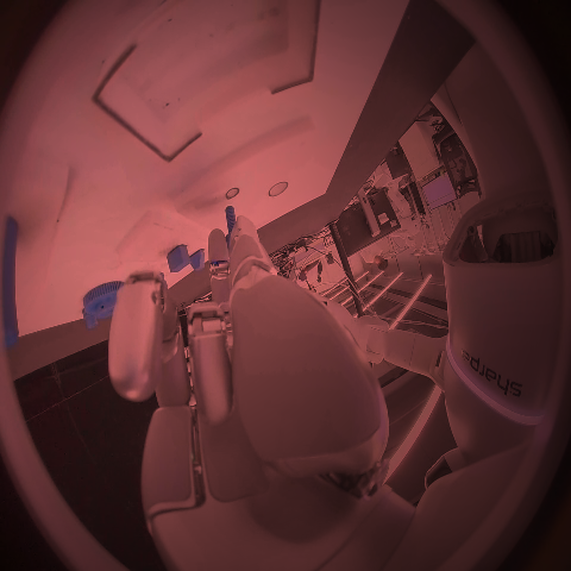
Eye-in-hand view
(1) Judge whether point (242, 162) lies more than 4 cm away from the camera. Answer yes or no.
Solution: yes
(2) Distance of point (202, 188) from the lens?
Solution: 10.0 cm
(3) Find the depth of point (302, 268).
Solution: 103.8 cm
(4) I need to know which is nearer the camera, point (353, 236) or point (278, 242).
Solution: point (278, 242)
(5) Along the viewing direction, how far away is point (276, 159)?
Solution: 11.3 cm
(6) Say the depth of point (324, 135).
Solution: 10.8 cm
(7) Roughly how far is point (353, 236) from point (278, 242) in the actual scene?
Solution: 99.2 cm
